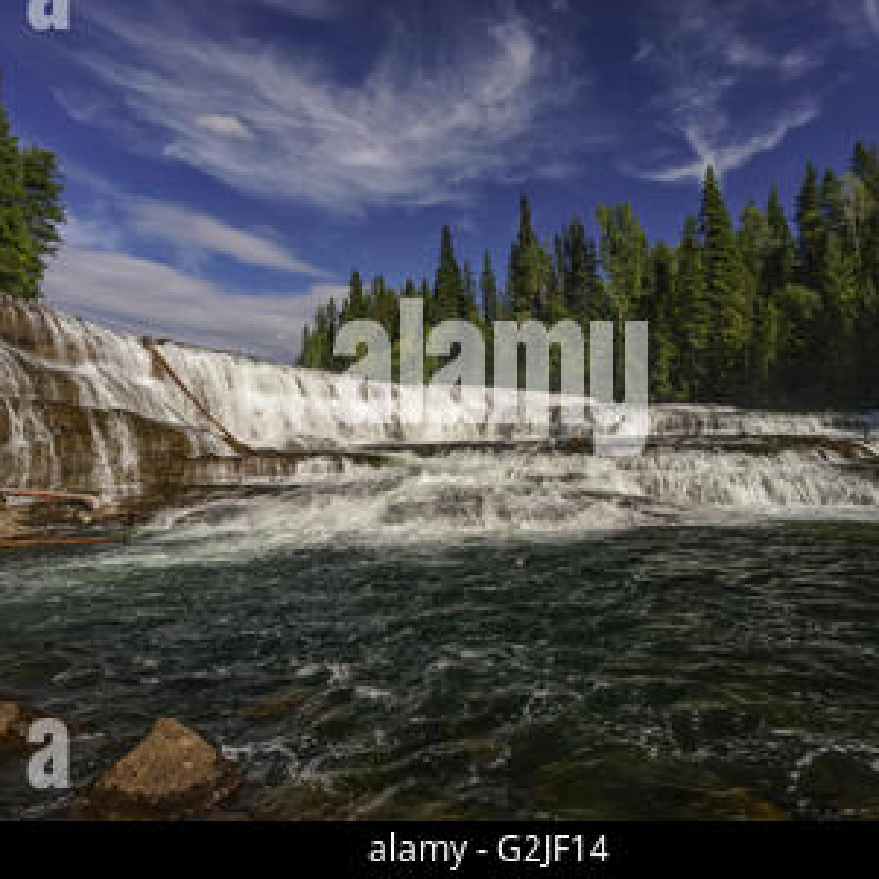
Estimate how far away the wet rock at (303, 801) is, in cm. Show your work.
Endpoints: (257, 804), (341, 804)
Actual size ≈ 35.6 cm
Size in the image = 341 − 257 = 84 px
Focal length ≈ 550 px
Depth = focal length × actual size ÷ size in the image = 550 × 35.6 ÷ 84 = 233.1 cm
